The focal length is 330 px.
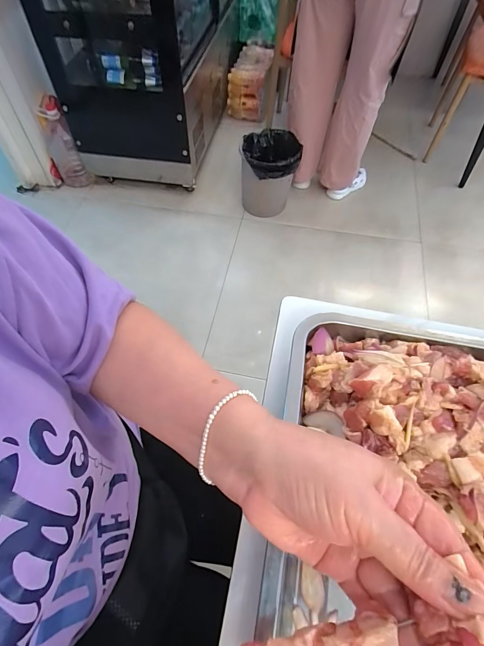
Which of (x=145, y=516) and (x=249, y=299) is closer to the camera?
(x=145, y=516)

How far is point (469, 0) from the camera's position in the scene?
201.3cm

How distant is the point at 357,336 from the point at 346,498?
0.696 feet

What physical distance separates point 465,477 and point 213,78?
2.020 m

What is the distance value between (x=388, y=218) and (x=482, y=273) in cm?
45.5

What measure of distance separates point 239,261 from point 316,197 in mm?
601

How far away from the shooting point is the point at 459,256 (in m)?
1.557

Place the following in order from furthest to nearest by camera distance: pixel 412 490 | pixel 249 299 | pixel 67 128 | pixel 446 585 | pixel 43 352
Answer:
pixel 67 128, pixel 249 299, pixel 43 352, pixel 412 490, pixel 446 585

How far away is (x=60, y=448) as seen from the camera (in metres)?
0.190

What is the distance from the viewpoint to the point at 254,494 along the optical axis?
0.183 metres

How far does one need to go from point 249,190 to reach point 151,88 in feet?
1.749

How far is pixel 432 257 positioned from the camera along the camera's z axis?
1584 millimetres

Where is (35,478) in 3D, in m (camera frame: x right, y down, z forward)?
(-0.116, 0.088, 0.170)

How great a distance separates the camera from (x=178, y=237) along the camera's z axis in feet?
5.107

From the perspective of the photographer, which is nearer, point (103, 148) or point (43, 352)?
point (43, 352)

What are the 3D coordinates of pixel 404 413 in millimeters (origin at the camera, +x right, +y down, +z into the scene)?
(133, 77, 280)

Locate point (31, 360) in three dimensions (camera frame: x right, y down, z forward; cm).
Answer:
(-14.4, 2.7, 21.4)

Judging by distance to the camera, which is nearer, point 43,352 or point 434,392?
point 43,352

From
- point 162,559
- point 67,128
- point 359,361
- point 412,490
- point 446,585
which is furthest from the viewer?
point 67,128

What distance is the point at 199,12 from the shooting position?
1.778 m

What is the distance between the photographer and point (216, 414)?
206 millimetres

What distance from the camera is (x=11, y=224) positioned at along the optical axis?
0.196 m

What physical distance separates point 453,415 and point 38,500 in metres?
0.300
